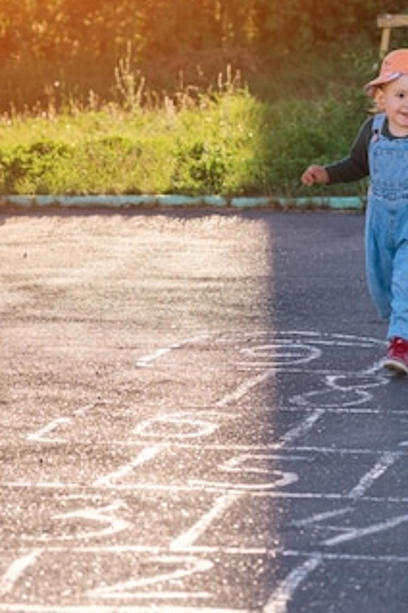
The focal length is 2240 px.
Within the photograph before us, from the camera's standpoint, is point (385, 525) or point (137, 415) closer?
point (385, 525)

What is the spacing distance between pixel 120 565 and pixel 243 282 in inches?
256

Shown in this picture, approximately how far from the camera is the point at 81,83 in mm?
25384

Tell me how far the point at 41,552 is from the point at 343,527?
1.03 meters

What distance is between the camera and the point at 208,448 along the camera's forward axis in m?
8.59

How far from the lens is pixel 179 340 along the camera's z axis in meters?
11.2

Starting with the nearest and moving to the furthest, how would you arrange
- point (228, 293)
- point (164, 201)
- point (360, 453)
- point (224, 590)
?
point (224, 590) → point (360, 453) → point (228, 293) → point (164, 201)

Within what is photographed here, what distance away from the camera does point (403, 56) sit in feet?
33.0

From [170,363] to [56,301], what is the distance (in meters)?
2.17

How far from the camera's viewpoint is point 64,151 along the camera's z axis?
1873 centimetres

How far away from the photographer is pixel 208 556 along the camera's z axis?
22.8ft

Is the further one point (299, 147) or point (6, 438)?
point (299, 147)

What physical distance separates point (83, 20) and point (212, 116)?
626cm

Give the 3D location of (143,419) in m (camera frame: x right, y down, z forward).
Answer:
(-0.25, 0.46, 9.17)

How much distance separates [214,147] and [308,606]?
41.0ft

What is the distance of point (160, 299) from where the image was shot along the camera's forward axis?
12.6 metres

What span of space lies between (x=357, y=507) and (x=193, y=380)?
2.52 metres

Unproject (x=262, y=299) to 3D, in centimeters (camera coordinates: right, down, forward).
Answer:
(33, -4, 1258)

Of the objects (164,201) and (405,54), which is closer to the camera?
(405,54)

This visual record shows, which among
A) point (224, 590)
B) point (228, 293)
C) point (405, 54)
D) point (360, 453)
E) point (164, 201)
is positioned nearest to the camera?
point (224, 590)

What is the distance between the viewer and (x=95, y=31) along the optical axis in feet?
87.5

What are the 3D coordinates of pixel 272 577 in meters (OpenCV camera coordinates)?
(0.20, 0.81, 6.70)

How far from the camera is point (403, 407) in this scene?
944 centimetres
